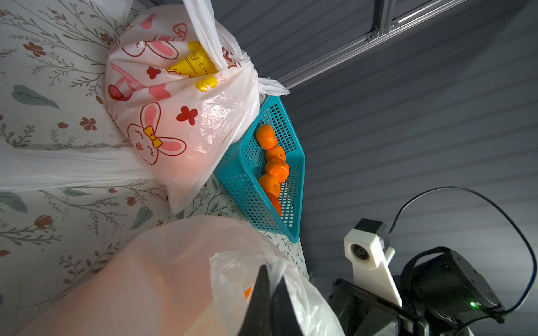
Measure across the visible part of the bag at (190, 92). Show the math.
Physical size ≈ 19.3 cm
Opposite edges: (125, 134), (248, 56)
Size in pixels = sqrt((248 - 125)^2 + (134 - 56)^2) = 146 px
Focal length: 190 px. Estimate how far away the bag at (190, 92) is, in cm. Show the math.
Depth = focal length * physical size / size in pixels = 190 * 19.3 / 146 = 25.1 cm
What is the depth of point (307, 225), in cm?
75.4
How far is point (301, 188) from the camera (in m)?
0.565
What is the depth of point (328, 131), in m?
0.721
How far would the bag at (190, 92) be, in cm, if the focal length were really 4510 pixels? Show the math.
Depth = focal length * physical size / size in pixels = 4510 * 19.3 / 146 = 596.2 cm
